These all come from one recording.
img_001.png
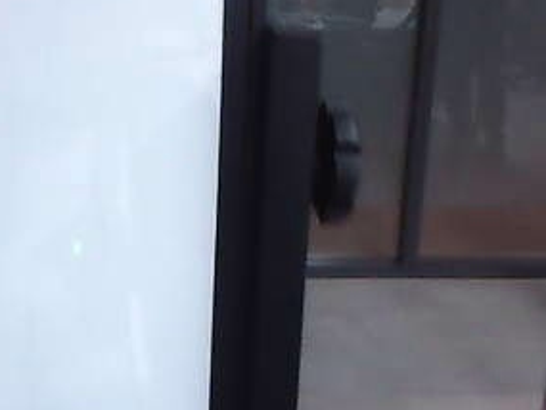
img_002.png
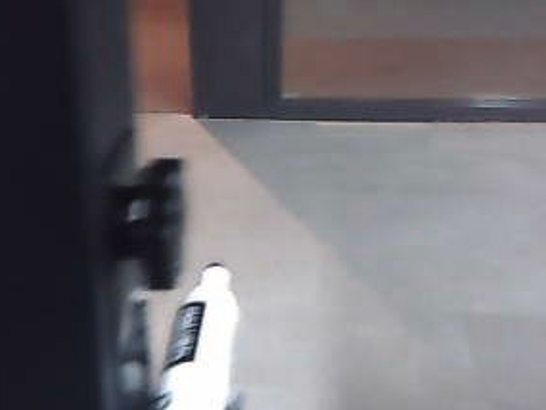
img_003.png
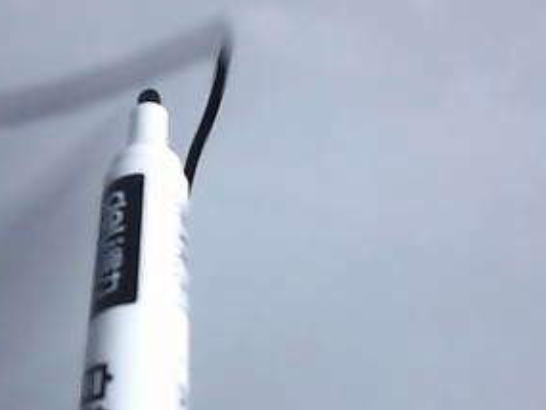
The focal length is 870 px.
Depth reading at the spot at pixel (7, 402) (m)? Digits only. 0.24
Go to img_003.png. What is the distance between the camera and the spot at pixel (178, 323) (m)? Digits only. 0.12
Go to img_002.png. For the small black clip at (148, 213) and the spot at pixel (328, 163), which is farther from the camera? spot at pixel (328, 163)
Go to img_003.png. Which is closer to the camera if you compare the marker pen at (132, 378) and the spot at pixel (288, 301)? marker pen at (132, 378)
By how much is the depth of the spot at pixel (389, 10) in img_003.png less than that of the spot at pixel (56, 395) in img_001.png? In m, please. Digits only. 0.19
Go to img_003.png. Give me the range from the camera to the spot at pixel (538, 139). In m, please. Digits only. 0.19
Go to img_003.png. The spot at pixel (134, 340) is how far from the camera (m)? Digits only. 0.11
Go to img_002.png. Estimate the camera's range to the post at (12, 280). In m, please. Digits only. 0.14
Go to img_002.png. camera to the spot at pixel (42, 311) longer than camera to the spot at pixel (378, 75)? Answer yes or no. No
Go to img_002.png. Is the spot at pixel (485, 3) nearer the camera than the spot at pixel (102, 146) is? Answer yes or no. No
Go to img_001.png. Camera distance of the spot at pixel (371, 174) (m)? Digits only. 3.21
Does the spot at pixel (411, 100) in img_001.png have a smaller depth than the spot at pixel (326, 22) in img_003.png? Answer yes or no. No
